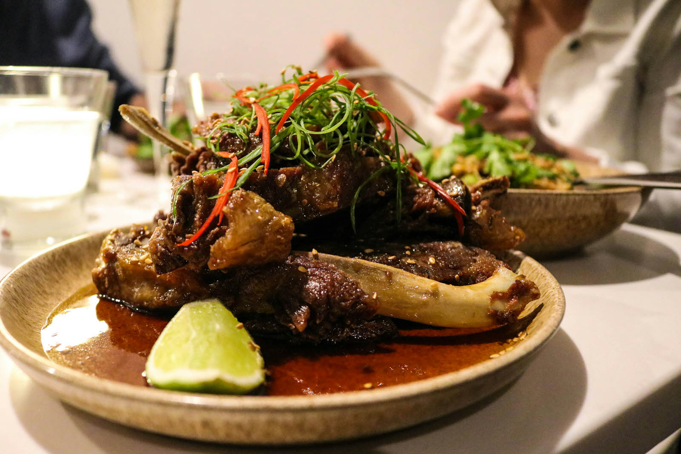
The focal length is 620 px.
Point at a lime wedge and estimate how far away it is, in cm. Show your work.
Position in the image: (205, 352)
Edges: (152, 347), (261, 358)
Apparent size = sqrt((261 - 152)^2 + (358 - 347)^2) = 110 px
True size ≈ 4.2 cm
Distance = focal length * true size / apparent size = 620 * 4.2 / 110 = 23.7 cm
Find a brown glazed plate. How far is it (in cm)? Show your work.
Position in the image: (569, 212)
Edges: (512, 224), (648, 196)
Apparent size = sqrt((648 - 512)^2 + (224 - 196)^2) = 139 px
True size ≈ 9.2 cm
Distance = focal length * true size / apparent size = 620 * 9.2 / 139 = 41.0 cm
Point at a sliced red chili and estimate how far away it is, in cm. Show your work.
Position in the image: (220, 199)
Edges: (188, 245), (238, 159)
Apparent size = sqrt((238 - 188)^2 + (245 - 159)^2) = 99 px
True size ≈ 4.5 cm
Distance = focal length * true size / apparent size = 620 * 4.5 / 99 = 28.2 cm
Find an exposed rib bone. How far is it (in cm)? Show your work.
Position in the image: (433, 295)
Edges: (315, 256), (521, 309)
Apparent size = sqrt((521 - 315)^2 + (309 - 256)^2) = 213 px
True size ≈ 9.9 cm
Distance = focal length * true size / apparent size = 620 * 9.9 / 213 = 28.8 cm
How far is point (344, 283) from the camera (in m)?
0.28
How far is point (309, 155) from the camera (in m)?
0.32
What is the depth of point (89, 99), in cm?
49.6
